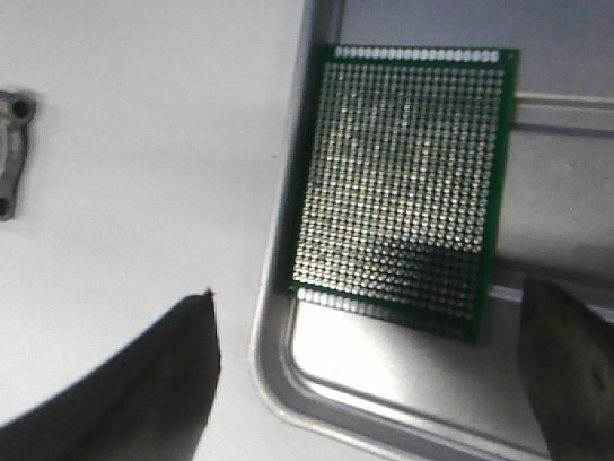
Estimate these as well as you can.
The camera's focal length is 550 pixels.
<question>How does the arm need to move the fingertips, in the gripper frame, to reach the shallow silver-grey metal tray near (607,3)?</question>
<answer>6.2 centimetres right, then 6.2 centimetres up, then 5.6 centimetres forward.</answer>
